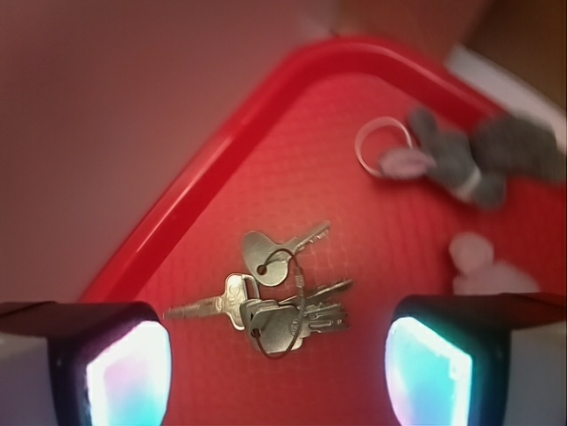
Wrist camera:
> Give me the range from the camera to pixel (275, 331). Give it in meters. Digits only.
0.160
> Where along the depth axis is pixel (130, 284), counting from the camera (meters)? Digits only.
0.169
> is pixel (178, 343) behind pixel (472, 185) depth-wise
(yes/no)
Yes
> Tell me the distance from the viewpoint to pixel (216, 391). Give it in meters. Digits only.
0.159
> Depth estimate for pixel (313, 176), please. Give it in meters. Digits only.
0.175
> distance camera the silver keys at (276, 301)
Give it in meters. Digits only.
0.162
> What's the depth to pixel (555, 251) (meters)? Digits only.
0.148
